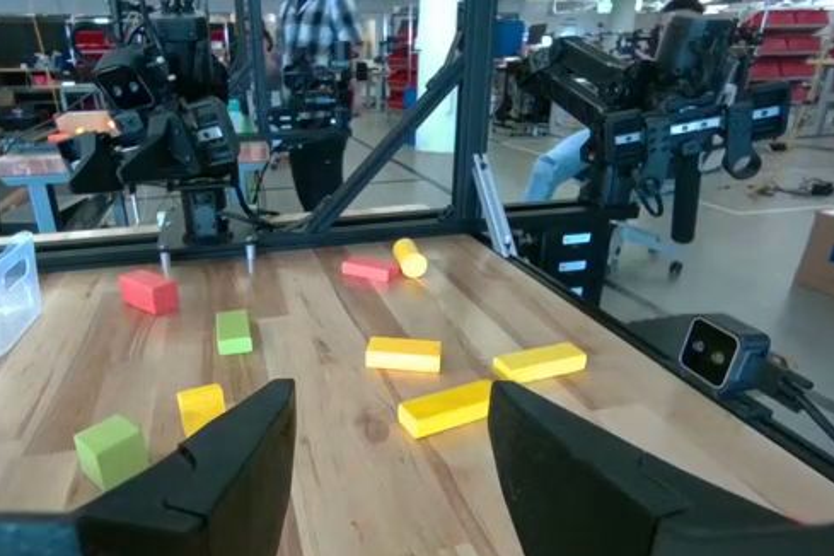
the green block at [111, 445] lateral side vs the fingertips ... left
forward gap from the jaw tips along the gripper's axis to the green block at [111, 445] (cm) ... 18.8
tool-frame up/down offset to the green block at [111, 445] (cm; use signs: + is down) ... 13.4
